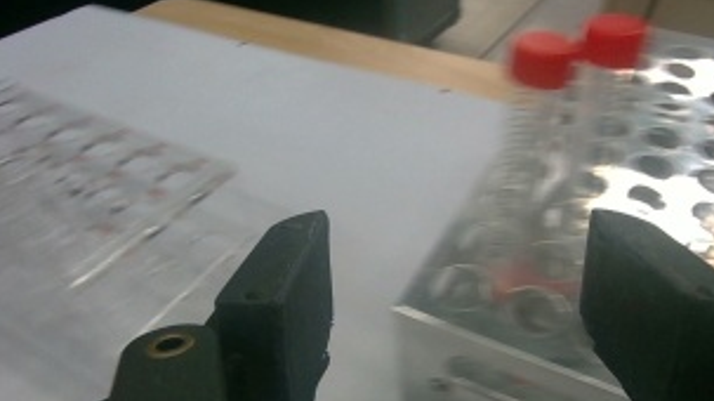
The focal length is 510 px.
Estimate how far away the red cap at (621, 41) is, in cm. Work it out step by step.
Real size ≈ 1.8 cm
Edges: (583, 41), (644, 41)
Size in the image = 644 - 583 = 61 px
Depth = focal length · real size / size in the image = 510 · 1.8 / 61 = 15.0 cm
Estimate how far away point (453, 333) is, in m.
0.157
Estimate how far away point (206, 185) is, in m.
0.207
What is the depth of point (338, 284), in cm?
26.5
